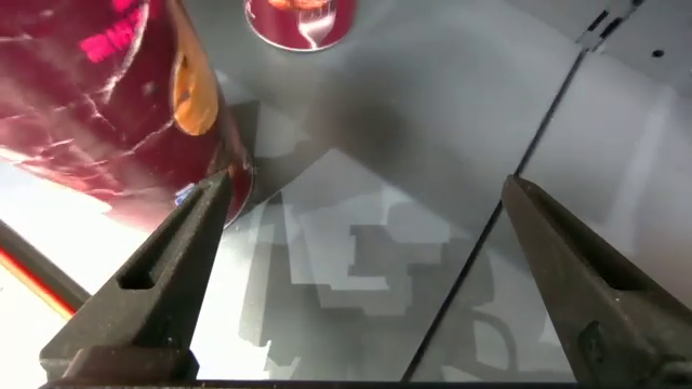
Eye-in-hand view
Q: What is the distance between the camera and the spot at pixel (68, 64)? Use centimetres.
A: 7
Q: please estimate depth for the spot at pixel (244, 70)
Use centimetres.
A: 22
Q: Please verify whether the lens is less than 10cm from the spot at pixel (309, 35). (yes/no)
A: No
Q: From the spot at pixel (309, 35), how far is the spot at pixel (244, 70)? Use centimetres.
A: 5
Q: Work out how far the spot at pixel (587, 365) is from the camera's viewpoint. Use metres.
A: 0.08
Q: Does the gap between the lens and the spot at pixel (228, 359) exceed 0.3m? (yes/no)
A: No
